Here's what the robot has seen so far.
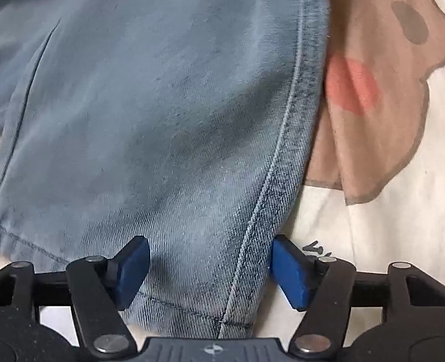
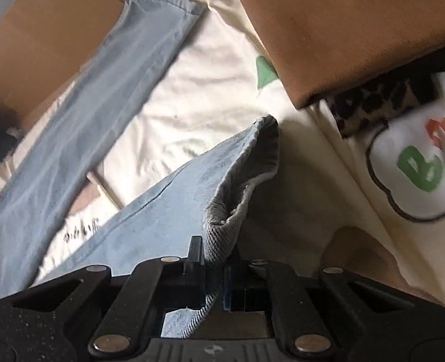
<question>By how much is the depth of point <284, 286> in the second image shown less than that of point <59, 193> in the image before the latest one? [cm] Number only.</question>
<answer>10.4</answer>
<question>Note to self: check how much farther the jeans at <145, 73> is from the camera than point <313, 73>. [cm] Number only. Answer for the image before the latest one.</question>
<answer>2.6</answer>
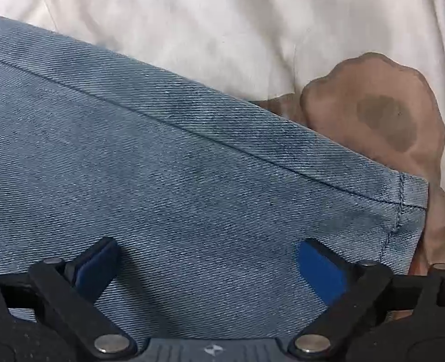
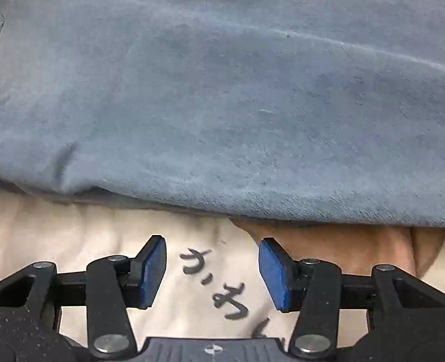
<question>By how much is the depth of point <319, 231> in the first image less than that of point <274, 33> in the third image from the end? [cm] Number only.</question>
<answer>7.9</answer>
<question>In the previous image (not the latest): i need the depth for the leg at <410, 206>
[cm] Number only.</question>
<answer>13.0</answer>
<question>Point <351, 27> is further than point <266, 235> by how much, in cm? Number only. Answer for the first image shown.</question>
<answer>2.9</answer>
